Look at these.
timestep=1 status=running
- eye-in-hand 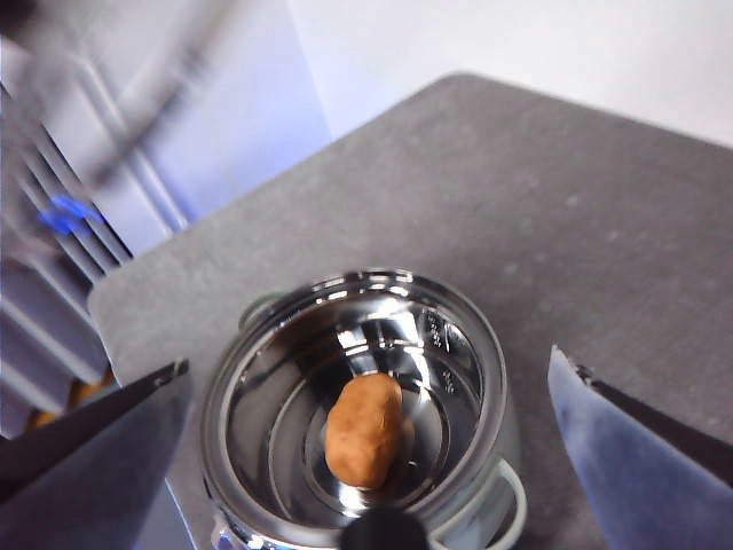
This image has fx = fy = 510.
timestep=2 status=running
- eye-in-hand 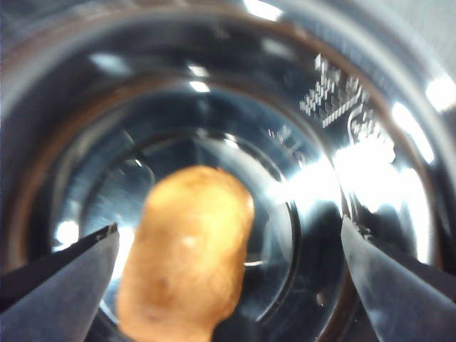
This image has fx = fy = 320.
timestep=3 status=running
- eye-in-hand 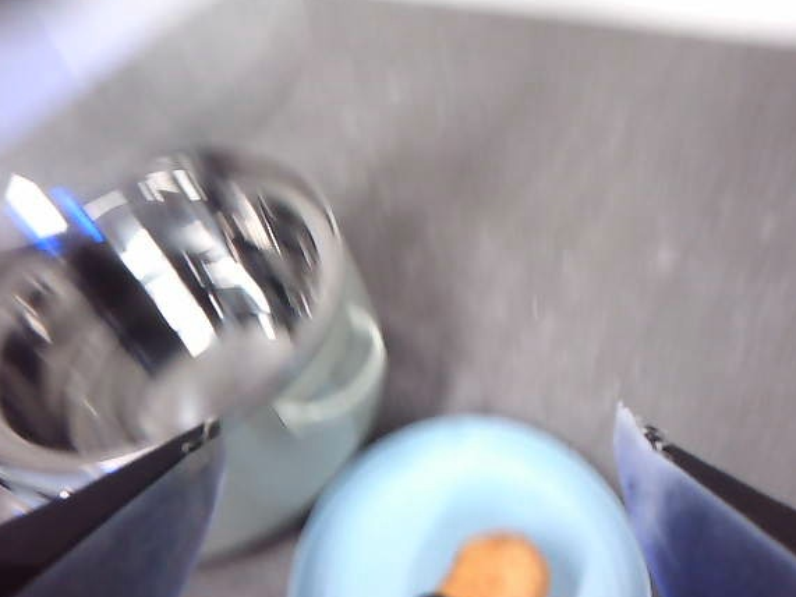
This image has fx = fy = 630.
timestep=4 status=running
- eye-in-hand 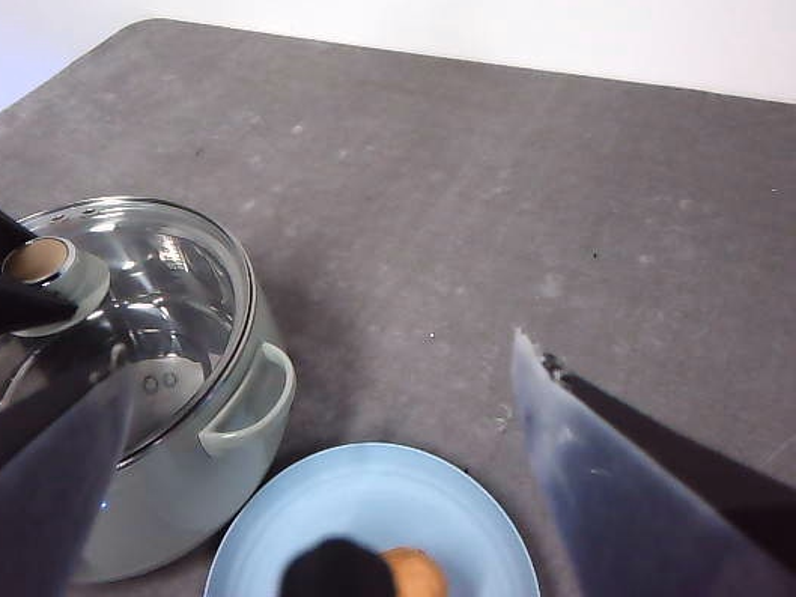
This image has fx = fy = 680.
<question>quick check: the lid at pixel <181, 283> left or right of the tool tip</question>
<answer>left</answer>
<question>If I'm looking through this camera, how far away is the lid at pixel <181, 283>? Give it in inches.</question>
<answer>21.5 in</answer>
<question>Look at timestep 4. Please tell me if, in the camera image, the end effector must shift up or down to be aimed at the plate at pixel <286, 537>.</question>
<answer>down</answer>
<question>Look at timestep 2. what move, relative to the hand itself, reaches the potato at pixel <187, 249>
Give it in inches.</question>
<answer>0.8 in to the left, 0.4 in down, 0.1 in forward</answer>
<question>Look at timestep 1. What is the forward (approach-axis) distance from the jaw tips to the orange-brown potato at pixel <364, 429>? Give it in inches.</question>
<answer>8.4 in</answer>
